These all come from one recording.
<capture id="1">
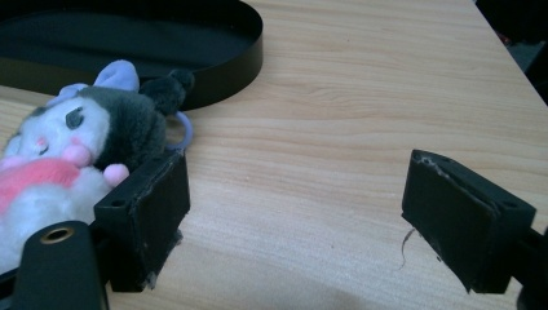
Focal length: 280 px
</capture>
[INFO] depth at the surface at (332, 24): 30.9 centimetres
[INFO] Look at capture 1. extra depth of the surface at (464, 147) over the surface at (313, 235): 4.3 centimetres
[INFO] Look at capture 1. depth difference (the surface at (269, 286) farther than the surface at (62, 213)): 3.6 centimetres
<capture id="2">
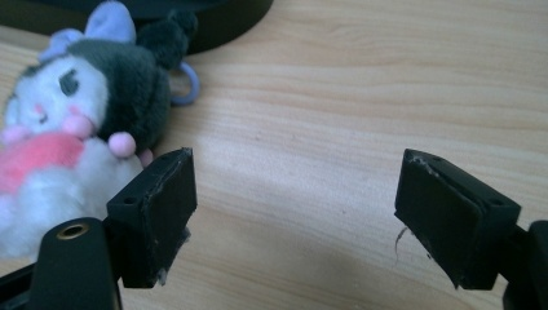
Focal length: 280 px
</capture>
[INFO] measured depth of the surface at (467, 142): 15.4 centimetres
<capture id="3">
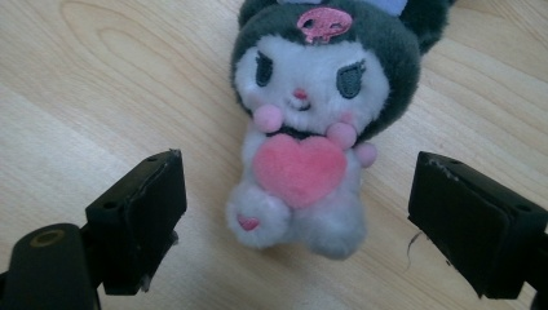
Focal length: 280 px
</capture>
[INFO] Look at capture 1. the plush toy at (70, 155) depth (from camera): 11.2 centimetres
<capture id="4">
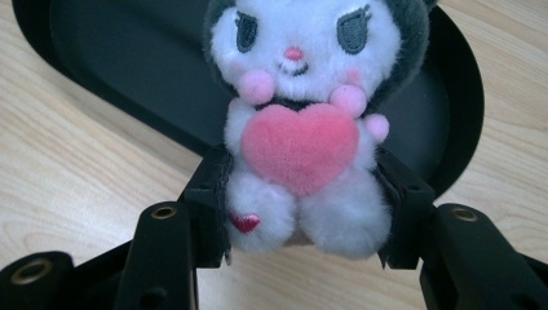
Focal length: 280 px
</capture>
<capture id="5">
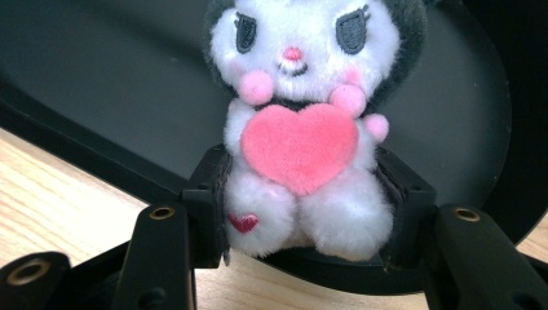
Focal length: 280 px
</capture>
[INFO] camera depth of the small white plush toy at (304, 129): 6.7 centimetres
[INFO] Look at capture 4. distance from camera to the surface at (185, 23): 19.5 centimetres
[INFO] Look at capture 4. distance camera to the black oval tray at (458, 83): 17.6 centimetres
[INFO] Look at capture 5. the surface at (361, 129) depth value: 7.7 centimetres
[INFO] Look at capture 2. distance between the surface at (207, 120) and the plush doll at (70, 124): 6.9 centimetres
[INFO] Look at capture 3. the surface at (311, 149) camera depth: 9.4 centimetres
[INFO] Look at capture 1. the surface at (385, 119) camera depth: 20.2 centimetres
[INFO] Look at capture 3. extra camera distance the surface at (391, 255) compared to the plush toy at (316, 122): 5.0 centimetres
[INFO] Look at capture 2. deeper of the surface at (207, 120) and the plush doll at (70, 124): the surface at (207, 120)
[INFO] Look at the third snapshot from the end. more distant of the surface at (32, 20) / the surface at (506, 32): the surface at (506, 32)
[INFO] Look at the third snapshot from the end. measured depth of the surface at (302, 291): 14.3 centimetres
